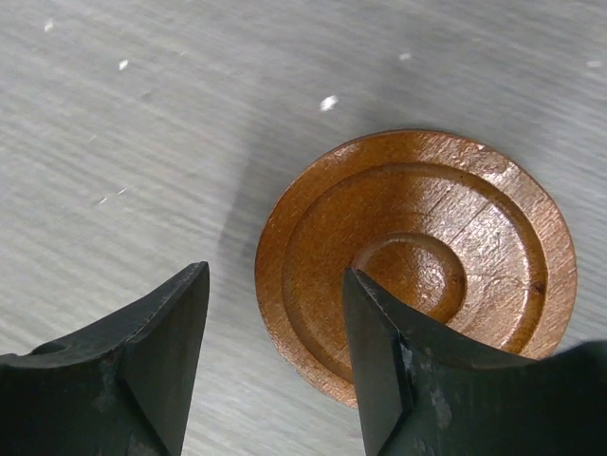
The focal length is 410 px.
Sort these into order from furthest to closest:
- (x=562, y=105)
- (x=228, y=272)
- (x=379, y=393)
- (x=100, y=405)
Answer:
(x=228, y=272)
(x=562, y=105)
(x=379, y=393)
(x=100, y=405)

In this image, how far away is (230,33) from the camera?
14.5 cm

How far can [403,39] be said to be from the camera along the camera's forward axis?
0.136m

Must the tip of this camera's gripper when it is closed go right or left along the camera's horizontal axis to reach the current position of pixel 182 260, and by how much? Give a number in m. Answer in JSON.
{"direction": "left", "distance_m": 0.040}

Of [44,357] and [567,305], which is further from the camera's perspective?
[567,305]

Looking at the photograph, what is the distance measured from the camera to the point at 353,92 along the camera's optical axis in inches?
5.63

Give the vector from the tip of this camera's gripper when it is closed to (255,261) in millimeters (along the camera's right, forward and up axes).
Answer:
(-7, 9, 4)

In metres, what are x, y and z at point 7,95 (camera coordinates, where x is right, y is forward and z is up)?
(-0.126, 0.166, 0.056)

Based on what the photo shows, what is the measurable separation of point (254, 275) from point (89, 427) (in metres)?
0.103

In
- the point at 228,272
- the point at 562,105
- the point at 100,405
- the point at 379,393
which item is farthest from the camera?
the point at 228,272

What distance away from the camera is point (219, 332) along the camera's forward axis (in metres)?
0.178

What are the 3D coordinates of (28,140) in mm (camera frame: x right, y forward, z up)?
(-119, 169, 38)

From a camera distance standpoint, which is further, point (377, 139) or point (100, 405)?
point (377, 139)

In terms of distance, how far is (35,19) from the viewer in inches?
6.10

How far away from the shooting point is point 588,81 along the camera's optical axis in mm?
131

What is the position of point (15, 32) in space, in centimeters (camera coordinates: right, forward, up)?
(-11.6, 15.8, 7.9)

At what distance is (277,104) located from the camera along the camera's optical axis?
148mm

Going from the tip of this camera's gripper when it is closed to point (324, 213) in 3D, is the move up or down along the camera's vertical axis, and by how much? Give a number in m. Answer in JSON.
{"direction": "up", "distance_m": 0.023}

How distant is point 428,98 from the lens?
14.0 centimetres

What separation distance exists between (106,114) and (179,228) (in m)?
0.054

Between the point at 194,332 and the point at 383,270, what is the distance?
7.0cm

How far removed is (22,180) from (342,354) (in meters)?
0.159

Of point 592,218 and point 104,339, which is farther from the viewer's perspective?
point 592,218

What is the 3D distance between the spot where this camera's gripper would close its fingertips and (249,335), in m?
0.041

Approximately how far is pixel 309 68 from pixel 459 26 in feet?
0.162

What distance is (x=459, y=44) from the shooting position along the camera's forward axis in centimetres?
13.4

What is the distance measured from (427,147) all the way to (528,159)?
0.114ft
